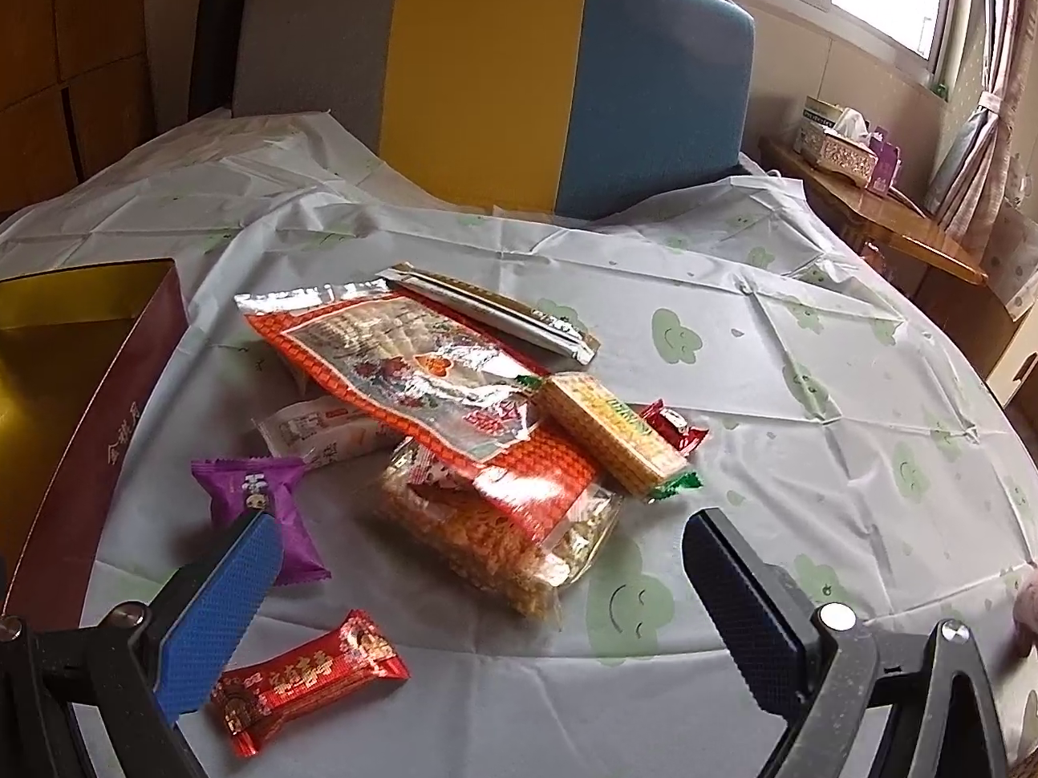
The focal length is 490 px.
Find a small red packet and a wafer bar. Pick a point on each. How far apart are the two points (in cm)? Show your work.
Small red packet: at (308, 679), depth ≈ 15.4 cm
Wafer bar: at (610, 435), depth ≈ 25.0 cm
Gap across the image ≈ 15.9 cm
Depth gap = 25.0 - 15.4 = 9.6 cm
Total distance = √(gap across the image² + depth gap²) = √(15.9² + 9.6²) = 18.6 cm
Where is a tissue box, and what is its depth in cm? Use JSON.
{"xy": [842, 147], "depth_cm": 84.5}
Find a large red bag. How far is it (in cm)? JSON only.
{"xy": [412, 383], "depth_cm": 25.8}
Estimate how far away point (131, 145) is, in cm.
109.8
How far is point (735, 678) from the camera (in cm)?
17.7
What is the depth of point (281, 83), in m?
0.880
